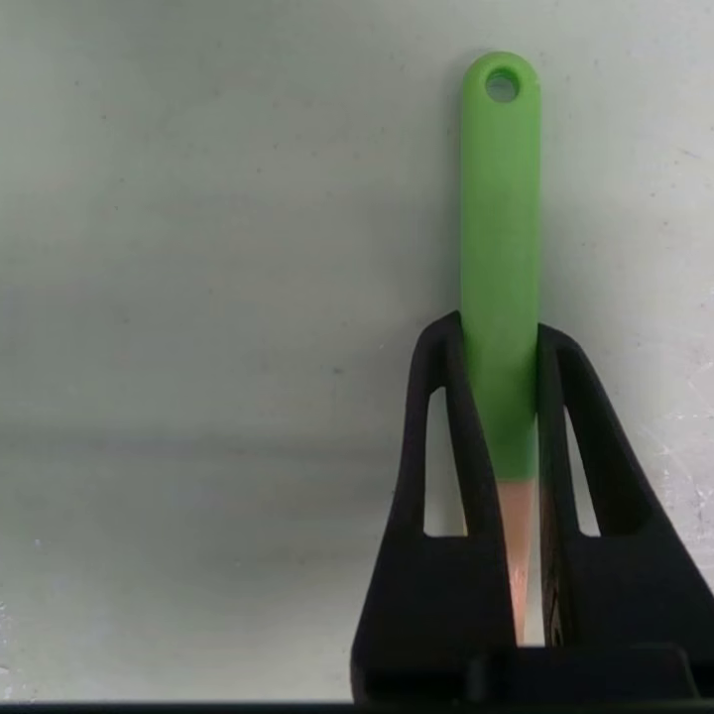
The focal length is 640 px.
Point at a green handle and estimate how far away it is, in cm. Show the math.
Location: (498, 197)
Edge pixels: (500, 53), (500, 479)
Size in the image = 479 - 53 = 426 px
Real size ≈ 7.6 cm
Depth = focal length * real size / size in the image = 640 * 7.6 / 426 = 11.4 cm
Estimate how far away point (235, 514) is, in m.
0.133
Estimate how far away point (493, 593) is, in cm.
7.4
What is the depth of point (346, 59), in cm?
11.8
